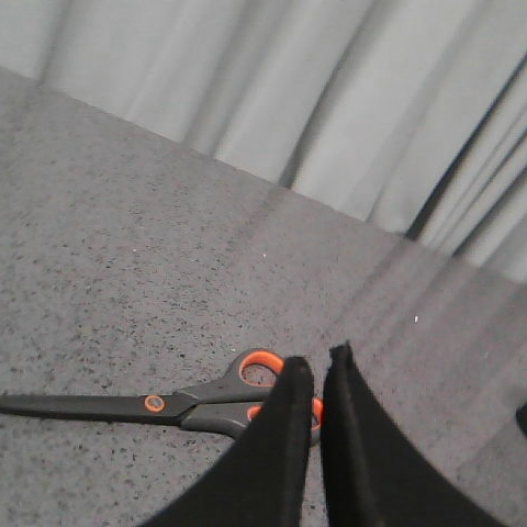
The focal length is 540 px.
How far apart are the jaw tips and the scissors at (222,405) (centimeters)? 21.4 centimeters
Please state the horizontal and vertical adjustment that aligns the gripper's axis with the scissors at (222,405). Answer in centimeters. left 5.4 centimeters, down 12.6 centimeters
